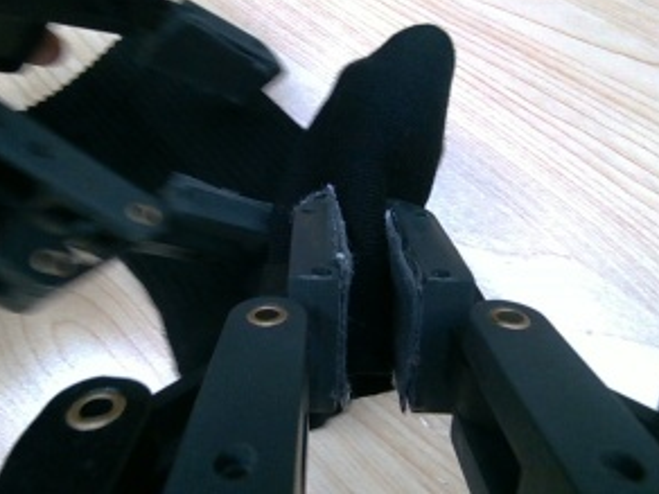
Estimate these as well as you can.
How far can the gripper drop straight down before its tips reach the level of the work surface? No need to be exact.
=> 51mm
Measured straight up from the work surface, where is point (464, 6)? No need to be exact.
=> 0mm
